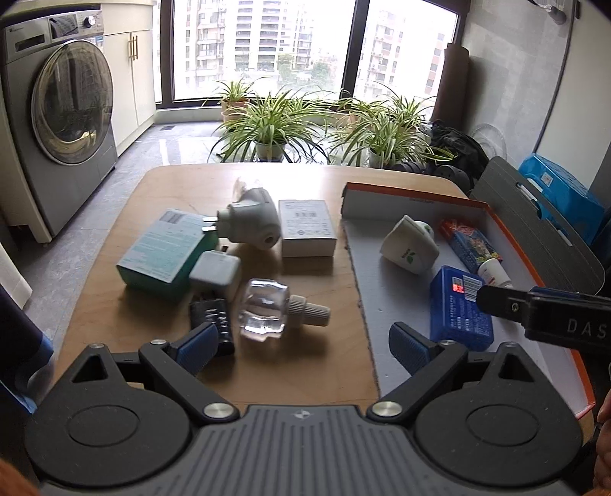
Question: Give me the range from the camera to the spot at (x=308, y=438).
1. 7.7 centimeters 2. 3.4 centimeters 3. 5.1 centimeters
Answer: 3

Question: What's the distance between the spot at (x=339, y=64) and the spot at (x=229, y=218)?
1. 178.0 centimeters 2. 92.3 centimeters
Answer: 1

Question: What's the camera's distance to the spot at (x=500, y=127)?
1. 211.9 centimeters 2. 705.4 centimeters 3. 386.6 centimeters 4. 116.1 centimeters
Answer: 4

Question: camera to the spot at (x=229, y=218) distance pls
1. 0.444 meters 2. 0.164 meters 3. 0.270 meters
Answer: 3

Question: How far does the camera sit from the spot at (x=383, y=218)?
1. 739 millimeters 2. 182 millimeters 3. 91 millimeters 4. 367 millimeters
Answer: 4

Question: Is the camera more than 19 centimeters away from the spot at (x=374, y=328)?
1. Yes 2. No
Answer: 1

